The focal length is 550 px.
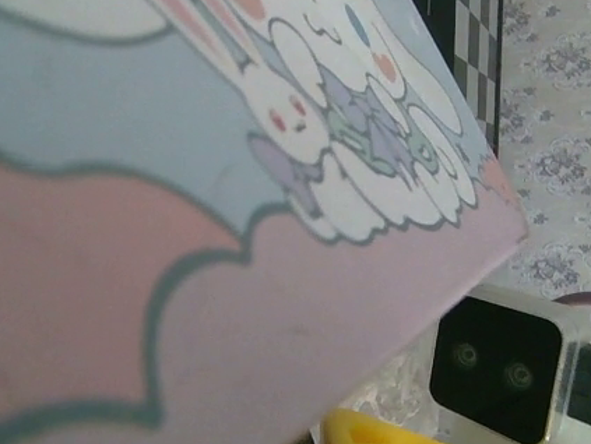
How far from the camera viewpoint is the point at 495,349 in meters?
0.176

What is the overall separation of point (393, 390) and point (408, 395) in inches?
1.89

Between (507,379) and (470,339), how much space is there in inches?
0.64

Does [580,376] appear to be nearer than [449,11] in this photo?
Yes

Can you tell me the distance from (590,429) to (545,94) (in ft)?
1.761

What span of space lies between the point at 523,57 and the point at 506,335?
54.9cm

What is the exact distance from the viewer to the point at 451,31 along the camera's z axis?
397 mm

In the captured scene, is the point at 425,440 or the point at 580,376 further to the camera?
the point at 580,376

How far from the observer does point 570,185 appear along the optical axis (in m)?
0.610

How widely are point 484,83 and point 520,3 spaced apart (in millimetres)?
217

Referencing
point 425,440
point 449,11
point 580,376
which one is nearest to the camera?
point 425,440

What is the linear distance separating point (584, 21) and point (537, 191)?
19.0cm

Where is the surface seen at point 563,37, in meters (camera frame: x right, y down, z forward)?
(0.296, -0.204, 0.618)

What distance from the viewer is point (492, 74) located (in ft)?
1.730

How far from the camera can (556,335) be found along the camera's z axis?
0.537ft

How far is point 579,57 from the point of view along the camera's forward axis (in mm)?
610

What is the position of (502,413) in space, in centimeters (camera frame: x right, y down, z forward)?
(6.5, 6.1, 17.4)

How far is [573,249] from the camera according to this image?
60.6 cm

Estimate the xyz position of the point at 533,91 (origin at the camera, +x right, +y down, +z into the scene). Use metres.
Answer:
(0.268, -0.147, 0.631)

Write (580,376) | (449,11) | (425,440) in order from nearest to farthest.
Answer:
1. (425,440)
2. (580,376)
3. (449,11)

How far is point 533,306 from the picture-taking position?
0.573 feet

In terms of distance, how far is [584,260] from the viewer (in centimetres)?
60.1
